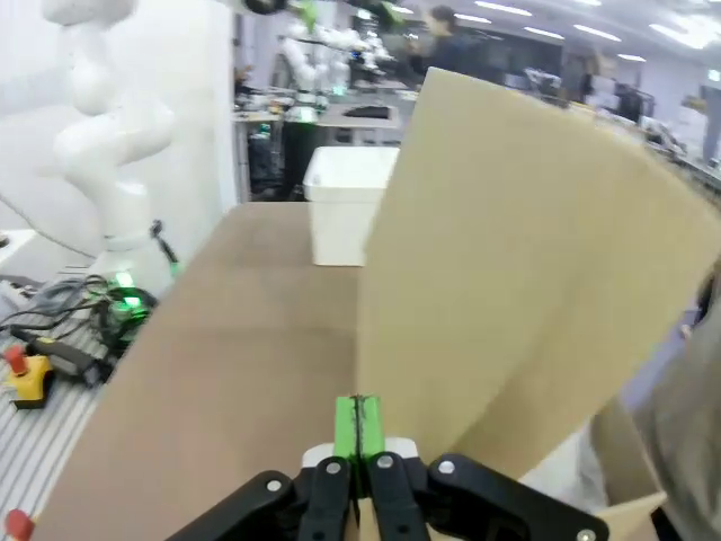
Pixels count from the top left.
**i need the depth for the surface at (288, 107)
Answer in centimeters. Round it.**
Its depth is about 275 cm.

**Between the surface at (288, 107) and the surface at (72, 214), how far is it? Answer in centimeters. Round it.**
That's roughly 169 cm.

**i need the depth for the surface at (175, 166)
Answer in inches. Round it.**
Somewhere near 64 in.

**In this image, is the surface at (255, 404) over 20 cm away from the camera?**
yes

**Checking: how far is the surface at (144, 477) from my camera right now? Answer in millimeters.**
331 mm or so.

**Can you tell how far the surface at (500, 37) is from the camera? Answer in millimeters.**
Roughly 4469 mm from the viewpoint.

